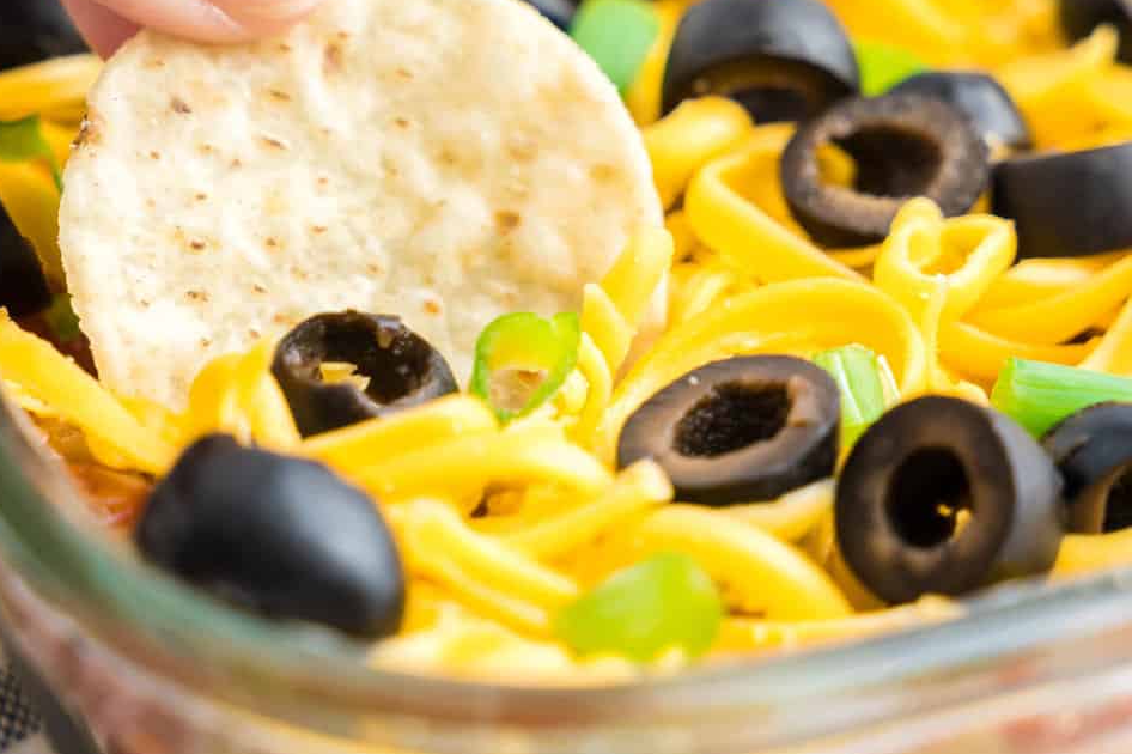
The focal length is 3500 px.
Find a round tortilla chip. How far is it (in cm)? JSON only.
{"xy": [345, 180], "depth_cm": 31.4}
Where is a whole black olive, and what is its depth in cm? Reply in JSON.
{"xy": [275, 536], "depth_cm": 25.9}
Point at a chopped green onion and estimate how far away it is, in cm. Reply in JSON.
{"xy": [644, 612], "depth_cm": 26.7}
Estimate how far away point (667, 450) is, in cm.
28.7
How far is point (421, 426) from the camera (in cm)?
28.3
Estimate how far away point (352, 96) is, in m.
0.32
